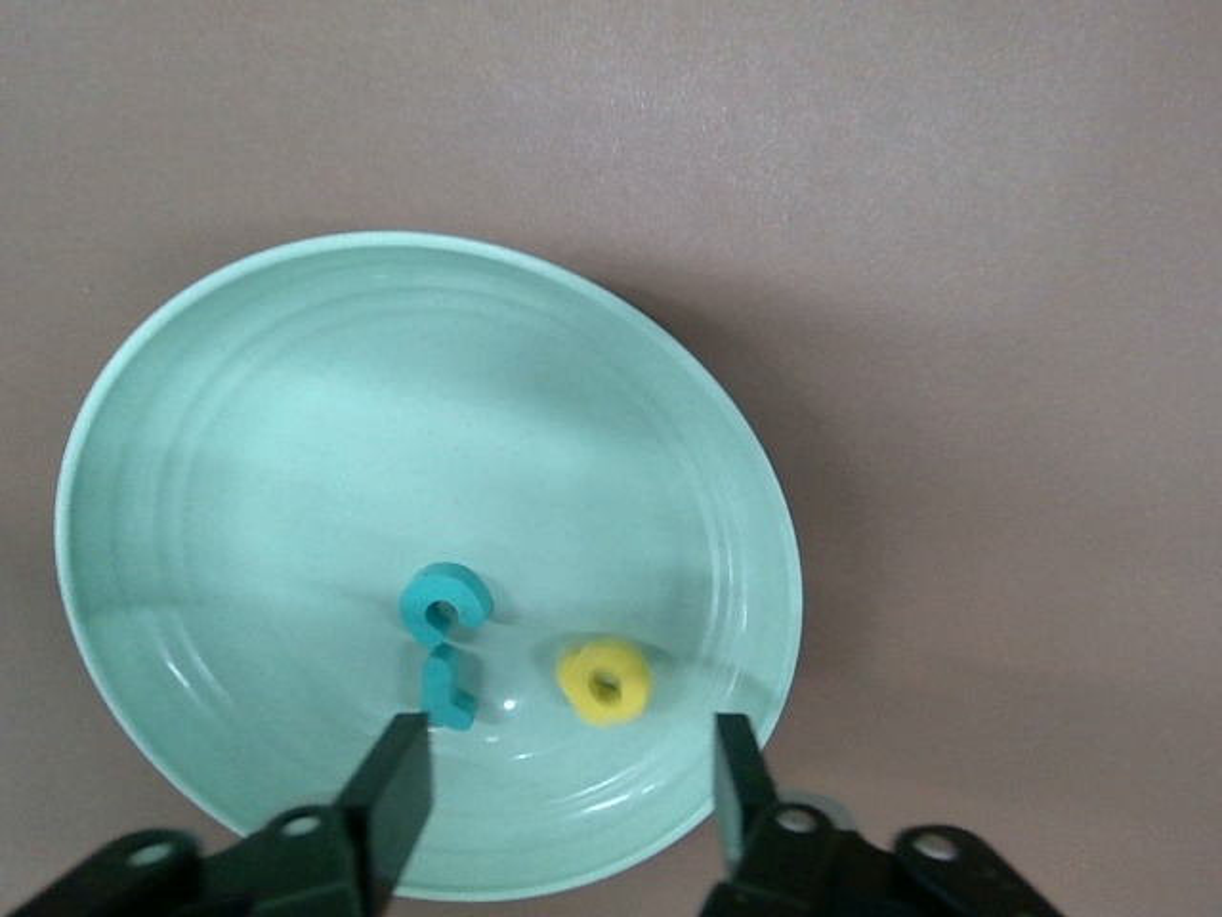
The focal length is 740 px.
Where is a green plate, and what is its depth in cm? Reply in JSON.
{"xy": [344, 421], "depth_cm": 20.3}
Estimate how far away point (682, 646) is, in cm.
21.6
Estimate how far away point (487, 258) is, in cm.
17.1
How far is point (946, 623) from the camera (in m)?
0.22
